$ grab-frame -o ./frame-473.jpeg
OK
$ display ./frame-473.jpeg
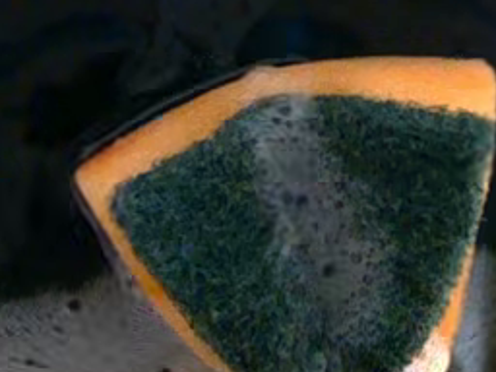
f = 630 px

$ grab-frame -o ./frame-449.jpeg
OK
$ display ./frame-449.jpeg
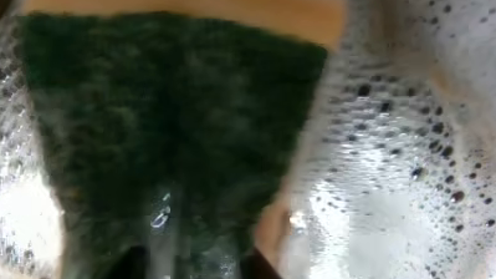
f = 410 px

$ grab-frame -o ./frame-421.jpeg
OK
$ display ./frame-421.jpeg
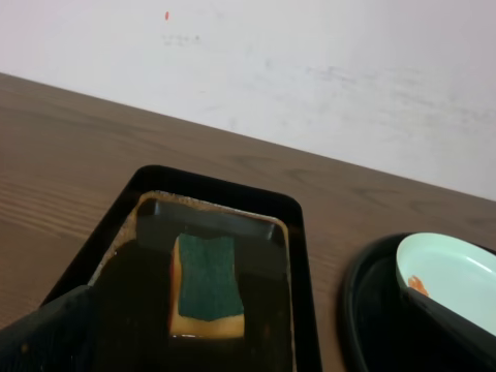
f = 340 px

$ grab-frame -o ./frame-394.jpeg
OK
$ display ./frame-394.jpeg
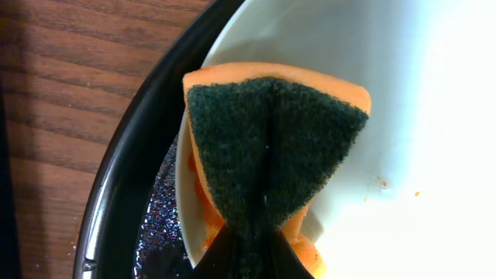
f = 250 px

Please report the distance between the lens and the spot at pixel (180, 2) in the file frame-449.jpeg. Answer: Approx. 7.9 centimetres
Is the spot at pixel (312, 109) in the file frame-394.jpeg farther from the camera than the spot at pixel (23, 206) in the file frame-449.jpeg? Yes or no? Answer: No
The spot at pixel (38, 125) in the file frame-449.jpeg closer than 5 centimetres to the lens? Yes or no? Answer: No
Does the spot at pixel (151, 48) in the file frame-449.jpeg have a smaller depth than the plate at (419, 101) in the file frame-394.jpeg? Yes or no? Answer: Yes
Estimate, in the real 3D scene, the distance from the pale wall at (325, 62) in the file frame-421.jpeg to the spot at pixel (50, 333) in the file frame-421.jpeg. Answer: Approx. 54.1 centimetres
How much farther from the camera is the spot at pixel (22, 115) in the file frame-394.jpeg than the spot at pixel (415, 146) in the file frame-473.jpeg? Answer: 2.7 centimetres
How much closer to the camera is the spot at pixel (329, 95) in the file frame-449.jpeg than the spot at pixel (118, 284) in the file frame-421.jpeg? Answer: 18.6 centimetres
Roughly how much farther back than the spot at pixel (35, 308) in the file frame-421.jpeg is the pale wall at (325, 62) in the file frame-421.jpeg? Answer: Approx. 28.3 centimetres
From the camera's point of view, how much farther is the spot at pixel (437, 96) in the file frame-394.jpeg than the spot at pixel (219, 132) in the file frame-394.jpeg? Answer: Approx. 2.7 centimetres
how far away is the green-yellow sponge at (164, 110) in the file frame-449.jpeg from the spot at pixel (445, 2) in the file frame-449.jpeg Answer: Approx. 6.0 centimetres
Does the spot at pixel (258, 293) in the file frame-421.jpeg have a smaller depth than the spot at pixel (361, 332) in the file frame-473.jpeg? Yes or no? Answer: No
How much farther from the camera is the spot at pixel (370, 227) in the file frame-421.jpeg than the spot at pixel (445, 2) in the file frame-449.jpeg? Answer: 36.6 centimetres
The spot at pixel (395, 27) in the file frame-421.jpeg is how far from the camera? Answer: Approx. 49.9 centimetres
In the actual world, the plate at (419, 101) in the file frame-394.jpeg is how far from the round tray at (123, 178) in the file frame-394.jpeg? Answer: Approx. 12.2 centimetres
